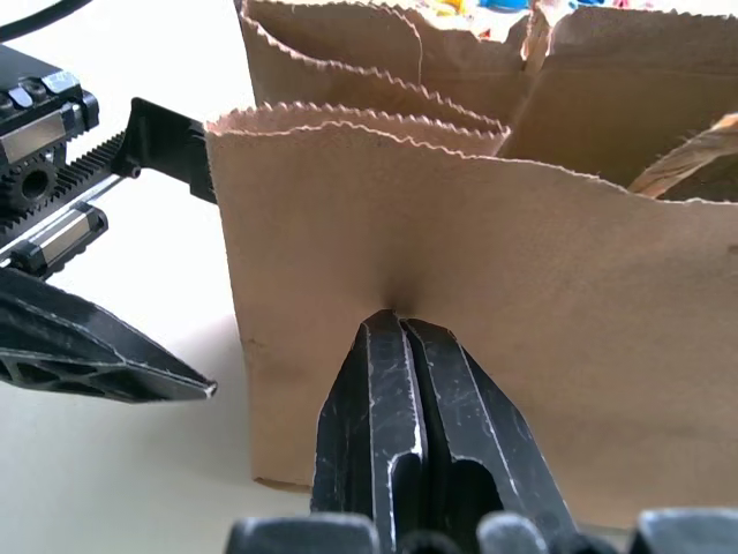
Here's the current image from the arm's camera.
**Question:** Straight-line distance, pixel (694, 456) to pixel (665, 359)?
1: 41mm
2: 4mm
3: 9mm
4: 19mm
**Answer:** 1

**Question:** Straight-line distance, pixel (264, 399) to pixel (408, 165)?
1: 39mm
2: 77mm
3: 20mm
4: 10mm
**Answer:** 2

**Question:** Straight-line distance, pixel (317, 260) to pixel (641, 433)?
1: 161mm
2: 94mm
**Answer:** 2

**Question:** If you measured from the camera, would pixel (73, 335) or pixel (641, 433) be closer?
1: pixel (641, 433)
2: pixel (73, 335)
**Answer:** 2

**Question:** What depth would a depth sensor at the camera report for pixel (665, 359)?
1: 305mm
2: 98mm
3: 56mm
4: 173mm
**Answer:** 2

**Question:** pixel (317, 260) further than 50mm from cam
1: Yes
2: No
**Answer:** 1

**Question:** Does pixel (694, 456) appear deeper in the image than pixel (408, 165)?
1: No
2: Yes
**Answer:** 2

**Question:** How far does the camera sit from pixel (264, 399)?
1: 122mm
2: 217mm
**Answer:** 1

